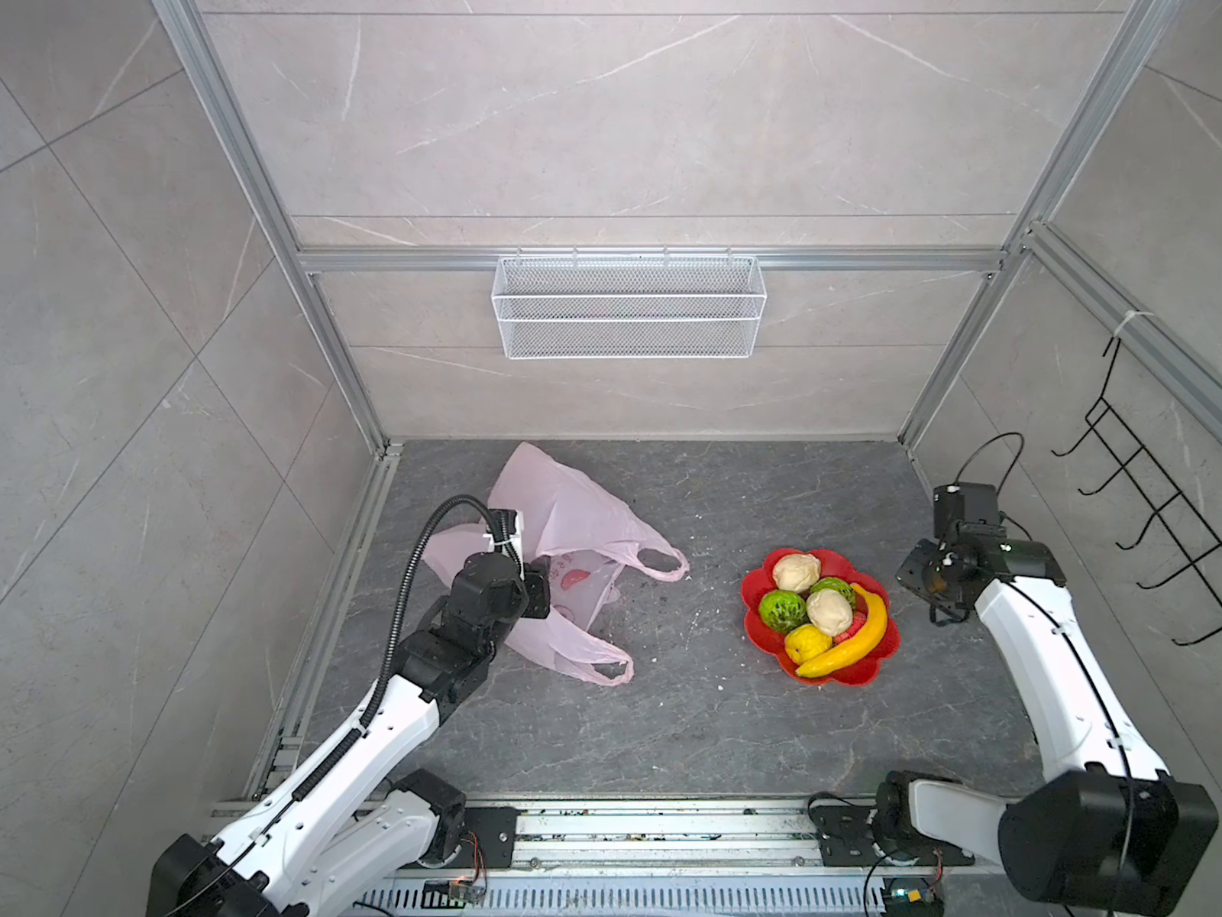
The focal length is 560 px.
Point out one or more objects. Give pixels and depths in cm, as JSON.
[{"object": "white wire mesh basket", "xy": [547, 315], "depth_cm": 95.5}]
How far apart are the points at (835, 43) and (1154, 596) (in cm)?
82.4
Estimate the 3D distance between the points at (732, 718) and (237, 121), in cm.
112.2
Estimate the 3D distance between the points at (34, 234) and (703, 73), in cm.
77.1
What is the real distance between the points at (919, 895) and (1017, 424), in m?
0.743
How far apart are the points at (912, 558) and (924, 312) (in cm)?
54.8
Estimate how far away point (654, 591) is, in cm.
99.1
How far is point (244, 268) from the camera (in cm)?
83.0
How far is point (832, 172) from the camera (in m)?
0.851
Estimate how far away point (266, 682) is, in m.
0.896
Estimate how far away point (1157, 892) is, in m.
0.406
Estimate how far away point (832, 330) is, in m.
1.066
